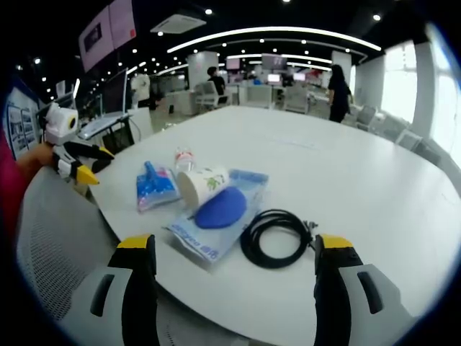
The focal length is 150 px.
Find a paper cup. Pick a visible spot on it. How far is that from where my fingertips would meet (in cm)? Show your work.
Where the fingertips would meet: at (246, 232), depth ≈ 12.8 cm
Paper cup: at (199, 185), depth ≈ 23.6 cm
Ahead = object depth − fingertip depth = 23.6 − 12.8 = 10.8 cm
Right of the fingertips ≈ -6.6 cm
Down from the fingertips ≈ -3.1 cm
Total distance = √(ahead² + right² + down²) = √(10.8² + (-6.6)² + (-3.1)²) = 13.0 cm
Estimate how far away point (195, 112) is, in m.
4.168
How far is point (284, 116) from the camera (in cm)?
93.2
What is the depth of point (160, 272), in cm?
17.2
